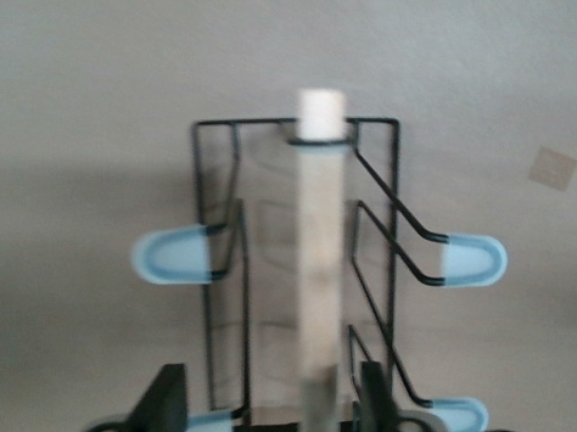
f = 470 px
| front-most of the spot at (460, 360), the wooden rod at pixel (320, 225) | wooden rod at pixel (320, 225) |
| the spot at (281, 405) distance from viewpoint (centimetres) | 35.6 |
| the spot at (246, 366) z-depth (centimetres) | 33.7 |
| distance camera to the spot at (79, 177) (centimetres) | 31.4 |
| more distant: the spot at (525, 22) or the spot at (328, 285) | spot at (525, 22) |
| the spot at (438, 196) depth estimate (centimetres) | 32.2 |
